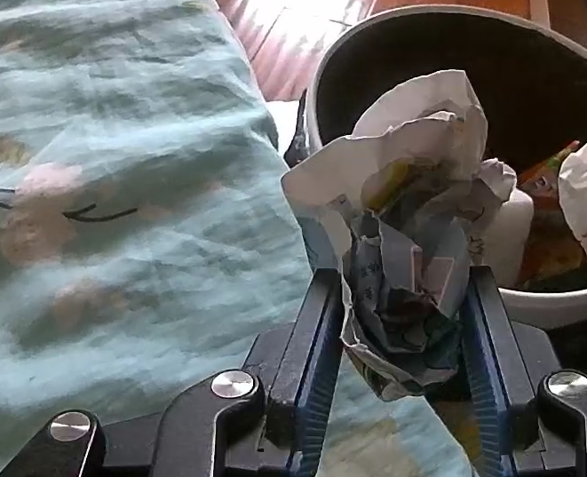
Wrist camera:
Please tell me the depth of the spot at pixel (361, 136) as seen from the camera. -> Approx. 11.6 cm
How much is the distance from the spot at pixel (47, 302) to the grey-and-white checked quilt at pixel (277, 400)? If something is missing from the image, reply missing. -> missing
Give the pixel coordinates of the trash bin. If something is missing from the image, reply missing. -> (567, 303)
